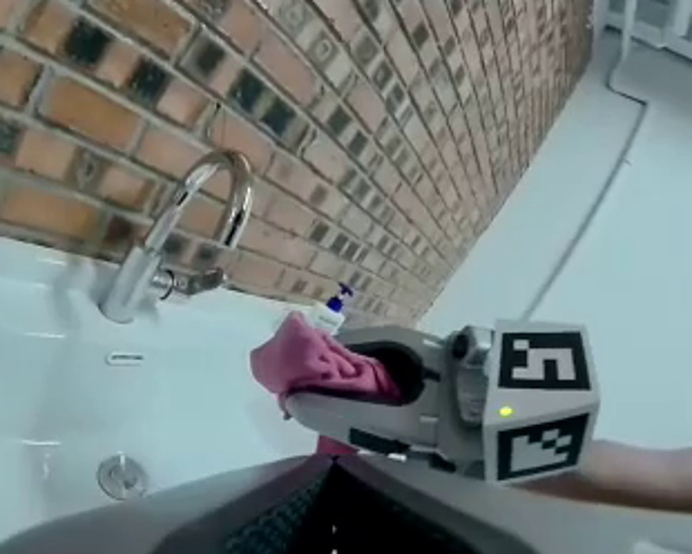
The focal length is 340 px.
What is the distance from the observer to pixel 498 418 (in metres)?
0.159

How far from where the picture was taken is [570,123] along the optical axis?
4.553ft

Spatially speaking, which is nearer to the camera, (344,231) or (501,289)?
(344,231)

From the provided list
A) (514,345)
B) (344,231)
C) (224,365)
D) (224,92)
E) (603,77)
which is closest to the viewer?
(514,345)

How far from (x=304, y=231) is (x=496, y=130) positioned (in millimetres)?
774

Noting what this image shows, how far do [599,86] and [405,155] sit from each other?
143.6 centimetres

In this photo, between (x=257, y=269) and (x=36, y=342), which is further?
(x=257, y=269)

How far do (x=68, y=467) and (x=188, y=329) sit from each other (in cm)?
25.3

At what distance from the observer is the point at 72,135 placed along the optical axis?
286 mm

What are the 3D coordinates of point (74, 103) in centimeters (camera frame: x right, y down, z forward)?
(-28.3, -18.6, 27.0)

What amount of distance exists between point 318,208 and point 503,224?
3.662 feet

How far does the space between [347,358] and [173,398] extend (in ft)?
1.036

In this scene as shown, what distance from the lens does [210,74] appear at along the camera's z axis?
0.362 meters

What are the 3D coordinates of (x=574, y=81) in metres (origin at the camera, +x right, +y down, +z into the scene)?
(1.112, -0.936, 1.341)

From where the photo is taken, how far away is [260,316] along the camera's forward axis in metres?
0.650

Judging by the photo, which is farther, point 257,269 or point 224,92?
point 257,269

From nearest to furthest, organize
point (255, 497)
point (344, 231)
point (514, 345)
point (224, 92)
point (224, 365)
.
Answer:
1. point (255, 497)
2. point (514, 345)
3. point (224, 92)
4. point (224, 365)
5. point (344, 231)

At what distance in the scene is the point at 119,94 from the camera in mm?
300

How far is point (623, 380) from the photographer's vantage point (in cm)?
113.2

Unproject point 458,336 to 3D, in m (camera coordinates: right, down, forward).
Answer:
(0.078, 0.041, 0.227)

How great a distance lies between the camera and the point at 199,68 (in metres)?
0.347

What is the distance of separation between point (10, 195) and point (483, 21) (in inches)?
36.94

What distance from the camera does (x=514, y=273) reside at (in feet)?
4.578
